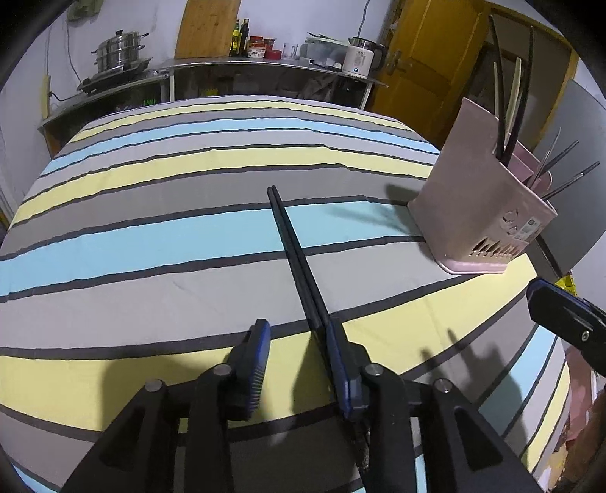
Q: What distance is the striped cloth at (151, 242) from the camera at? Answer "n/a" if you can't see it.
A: I'd say 14.3 cm.
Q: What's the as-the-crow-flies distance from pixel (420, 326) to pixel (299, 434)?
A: Roughly 10.8 cm in a straight line.
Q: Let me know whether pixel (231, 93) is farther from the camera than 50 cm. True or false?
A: True
